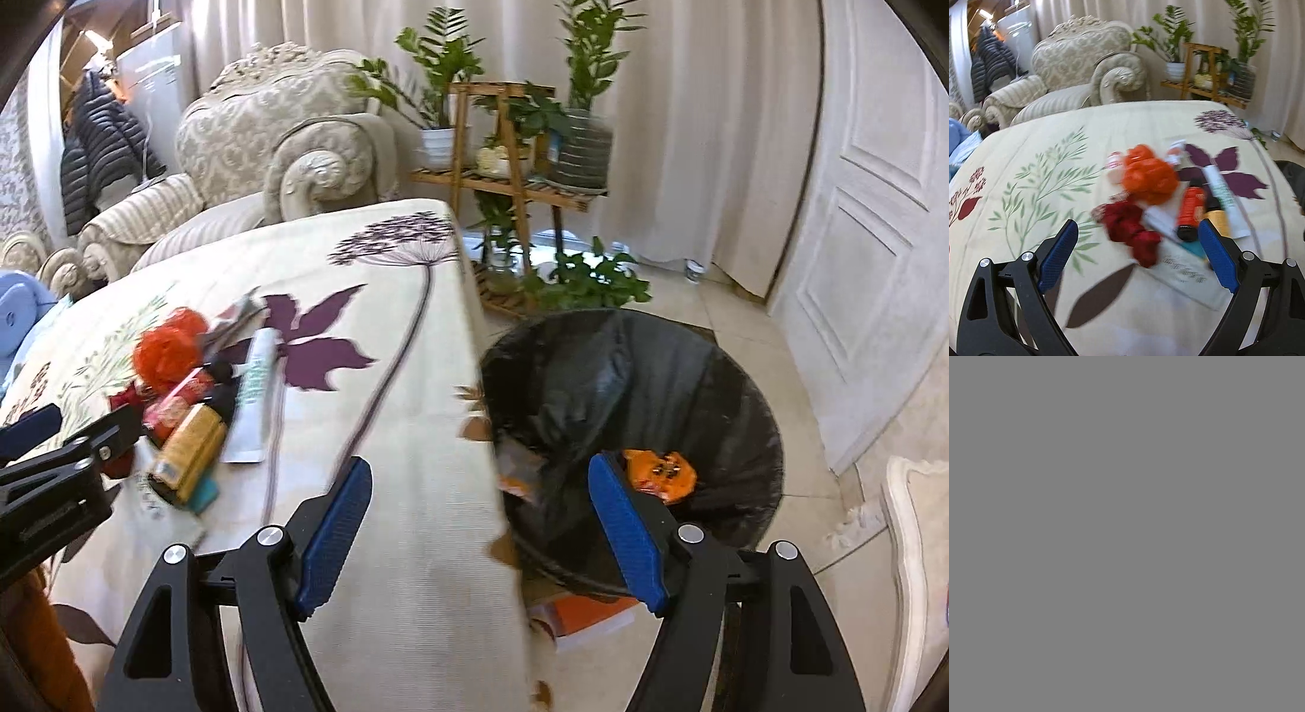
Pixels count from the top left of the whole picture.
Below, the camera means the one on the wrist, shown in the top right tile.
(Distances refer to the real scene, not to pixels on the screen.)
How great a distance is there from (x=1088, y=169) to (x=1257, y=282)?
224mm

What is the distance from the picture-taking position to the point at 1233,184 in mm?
176

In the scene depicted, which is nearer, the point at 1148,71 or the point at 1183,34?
the point at 1183,34

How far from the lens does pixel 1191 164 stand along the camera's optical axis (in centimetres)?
21.2

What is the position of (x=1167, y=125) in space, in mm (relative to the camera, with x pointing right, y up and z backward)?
(73, 95, -289)

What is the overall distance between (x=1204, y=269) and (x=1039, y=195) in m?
0.21

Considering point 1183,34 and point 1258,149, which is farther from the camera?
point 1183,34

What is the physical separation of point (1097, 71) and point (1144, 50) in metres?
0.79

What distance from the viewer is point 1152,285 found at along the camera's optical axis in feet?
0.40

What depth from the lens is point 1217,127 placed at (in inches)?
10.54

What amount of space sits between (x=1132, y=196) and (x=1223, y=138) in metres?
0.19

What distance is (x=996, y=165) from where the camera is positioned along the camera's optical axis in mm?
287

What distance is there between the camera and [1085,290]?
12.2 cm

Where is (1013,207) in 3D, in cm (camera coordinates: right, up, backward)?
(-16.2, -4.2, -19.8)

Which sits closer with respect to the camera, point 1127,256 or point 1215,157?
point 1127,256

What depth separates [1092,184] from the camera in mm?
211

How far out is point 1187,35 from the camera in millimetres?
738
